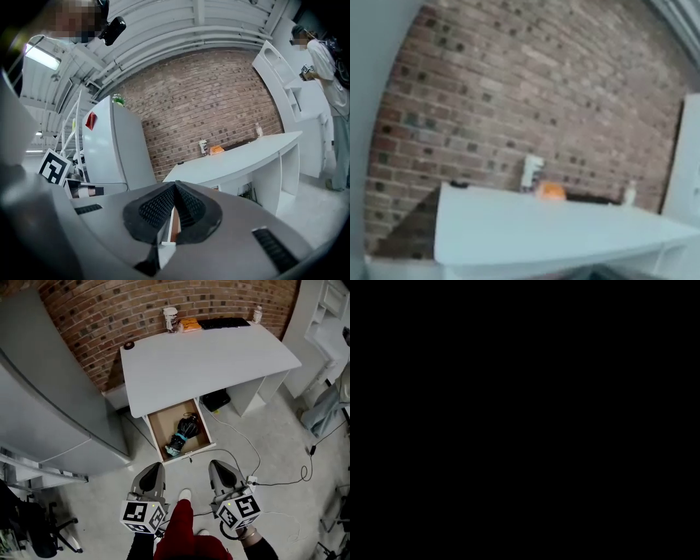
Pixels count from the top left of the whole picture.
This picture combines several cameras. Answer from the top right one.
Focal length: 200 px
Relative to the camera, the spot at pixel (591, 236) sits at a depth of 51.4 cm.
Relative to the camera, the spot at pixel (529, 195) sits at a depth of 94.4 cm.
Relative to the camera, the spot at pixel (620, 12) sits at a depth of 121.5 cm.
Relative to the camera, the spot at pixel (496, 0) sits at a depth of 92.4 cm.
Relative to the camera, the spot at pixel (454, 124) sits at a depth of 89.0 cm.
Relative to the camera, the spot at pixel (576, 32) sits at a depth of 109.1 cm.
